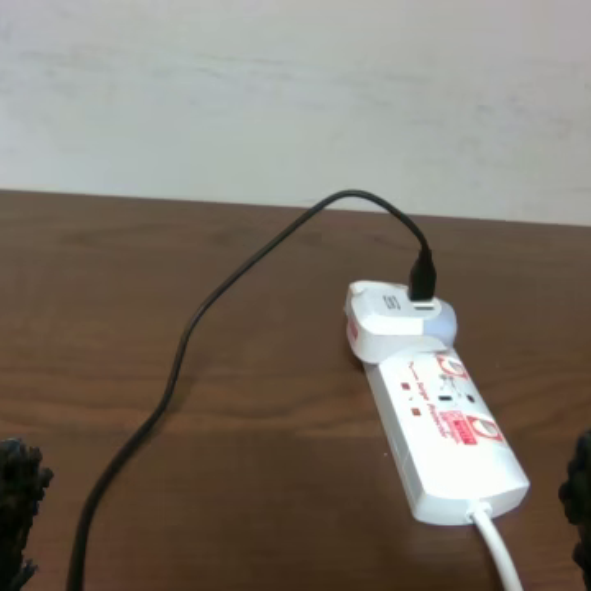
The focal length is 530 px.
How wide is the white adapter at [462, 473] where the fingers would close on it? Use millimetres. 63 millimetres
